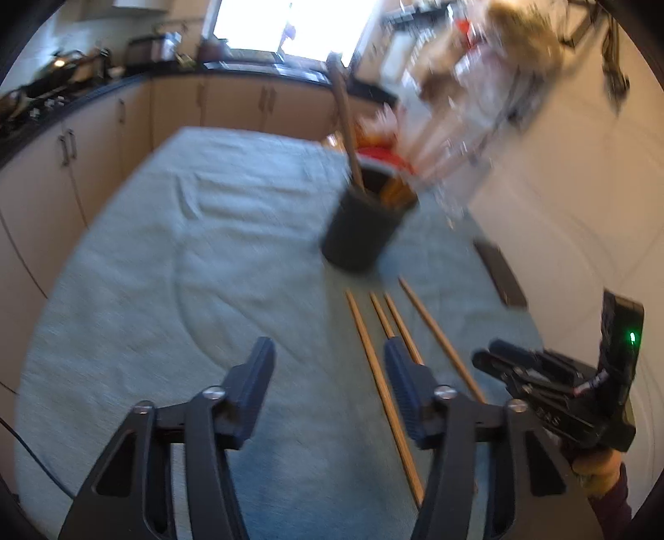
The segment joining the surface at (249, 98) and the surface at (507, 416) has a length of 153.7 cm.
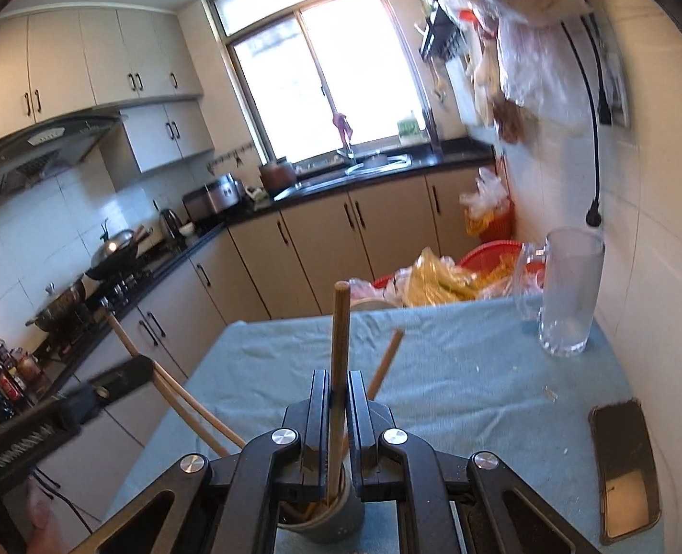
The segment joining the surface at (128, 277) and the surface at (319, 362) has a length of 120.8 cm.
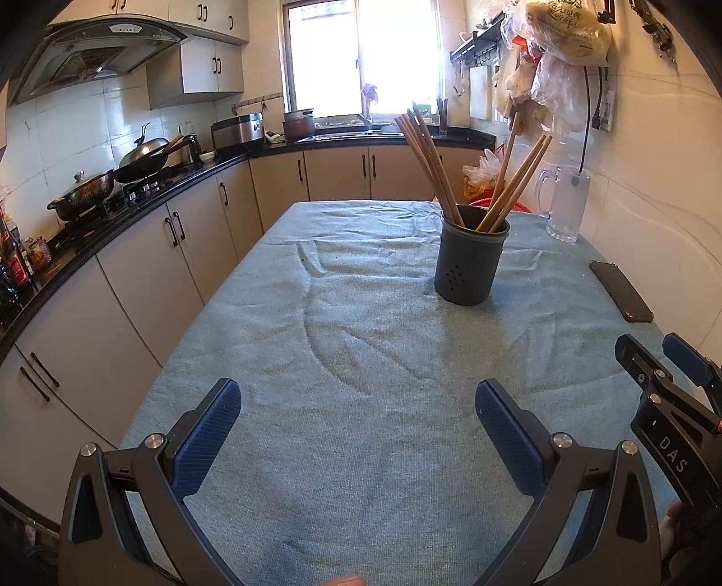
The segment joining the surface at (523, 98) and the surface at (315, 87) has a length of 158.0 cm.
